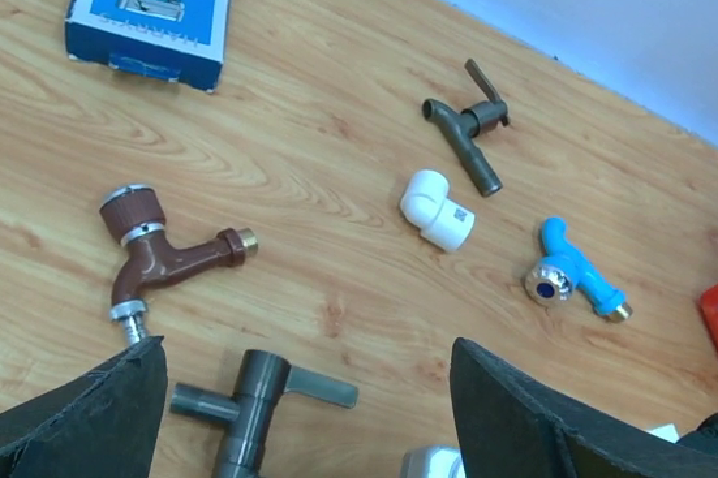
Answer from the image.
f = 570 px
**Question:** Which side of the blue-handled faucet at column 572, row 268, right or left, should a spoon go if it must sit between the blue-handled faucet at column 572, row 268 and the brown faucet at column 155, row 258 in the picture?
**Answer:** left

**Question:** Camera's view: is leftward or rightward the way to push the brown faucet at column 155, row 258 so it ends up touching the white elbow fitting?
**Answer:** rightward

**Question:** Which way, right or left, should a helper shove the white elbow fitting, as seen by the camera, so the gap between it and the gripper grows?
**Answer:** right

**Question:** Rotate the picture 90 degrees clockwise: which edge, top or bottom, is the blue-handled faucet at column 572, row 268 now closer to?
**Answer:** bottom

